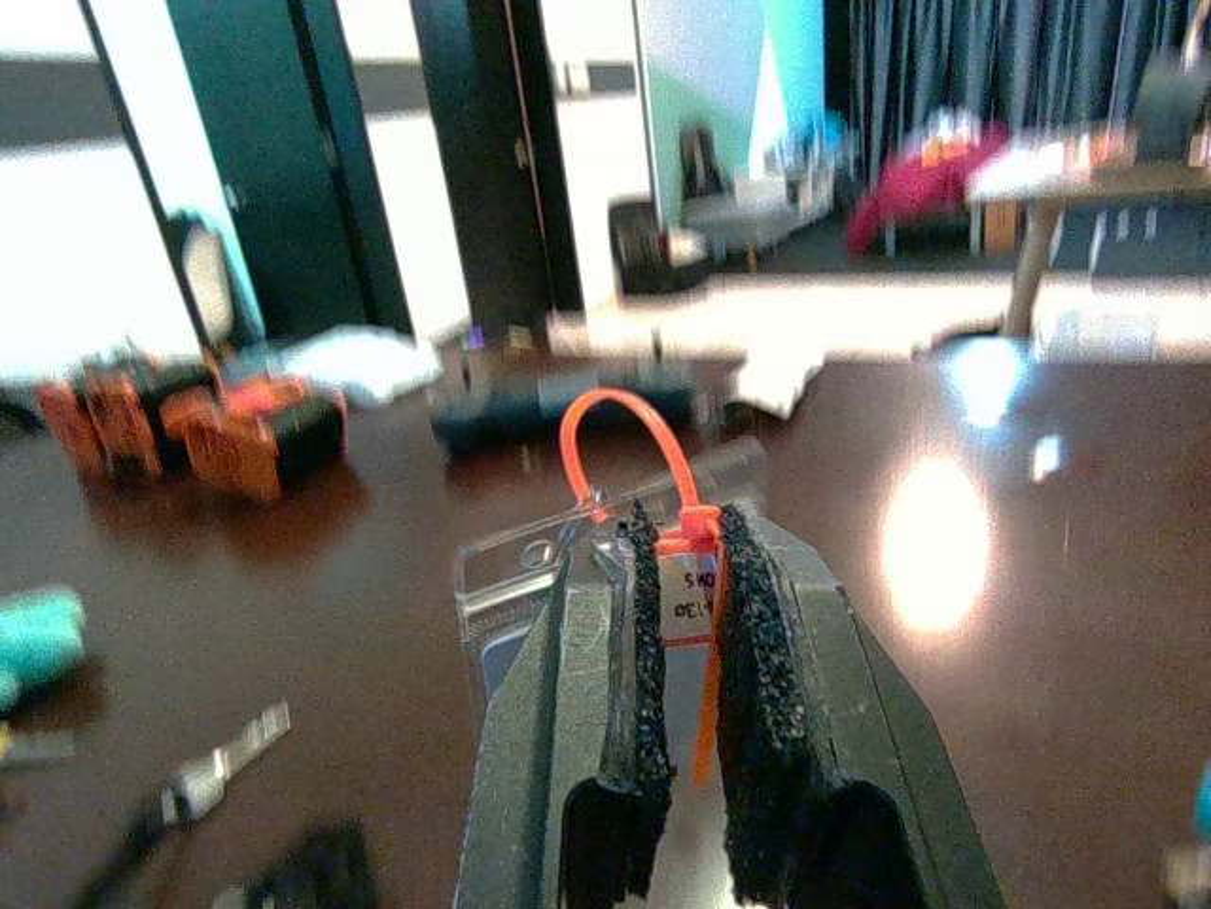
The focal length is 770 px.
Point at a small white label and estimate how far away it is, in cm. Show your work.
Position in the image: (687, 576)
Endpoints: (687, 555), (687, 644)
Size in pixels = 644 - 555 = 89 px
True size ≈ 1.2 cm
Distance = focal length × true size / size in pixels = 770 × 1.2 / 89 = 10.4 cm
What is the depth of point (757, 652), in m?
0.077
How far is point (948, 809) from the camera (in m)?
0.064
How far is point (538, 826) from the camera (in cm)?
6.4
